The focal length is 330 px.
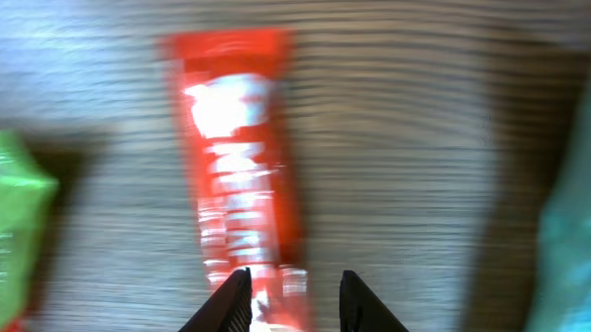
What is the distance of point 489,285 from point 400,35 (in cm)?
9.2

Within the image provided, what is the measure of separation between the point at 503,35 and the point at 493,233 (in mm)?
64

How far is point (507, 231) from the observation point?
0.363 ft

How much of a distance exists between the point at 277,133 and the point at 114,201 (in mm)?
62

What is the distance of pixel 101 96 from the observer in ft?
0.342

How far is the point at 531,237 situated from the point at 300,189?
8.1cm

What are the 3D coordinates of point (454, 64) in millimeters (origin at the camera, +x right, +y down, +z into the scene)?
(48, -31, 98)

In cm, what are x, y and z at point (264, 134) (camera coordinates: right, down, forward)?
(-1.0, -1.0, 10.2)

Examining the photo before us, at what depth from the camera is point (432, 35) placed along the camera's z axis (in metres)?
0.097

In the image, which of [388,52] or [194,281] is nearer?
[388,52]

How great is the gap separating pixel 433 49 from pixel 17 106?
0.134 metres

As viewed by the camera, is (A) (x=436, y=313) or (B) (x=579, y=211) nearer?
(B) (x=579, y=211)

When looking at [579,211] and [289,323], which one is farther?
[289,323]

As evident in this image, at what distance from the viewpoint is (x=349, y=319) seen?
0.264ft

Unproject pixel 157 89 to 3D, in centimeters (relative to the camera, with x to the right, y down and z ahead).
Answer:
(-4.4, -2.4, 10.3)

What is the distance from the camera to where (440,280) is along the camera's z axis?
0.380 ft

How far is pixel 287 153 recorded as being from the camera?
0.107 meters

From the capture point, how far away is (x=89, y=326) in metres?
0.126

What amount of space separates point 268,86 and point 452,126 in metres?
0.059

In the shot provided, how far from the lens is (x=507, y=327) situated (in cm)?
12.0

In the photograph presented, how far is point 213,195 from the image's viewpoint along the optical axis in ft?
0.352
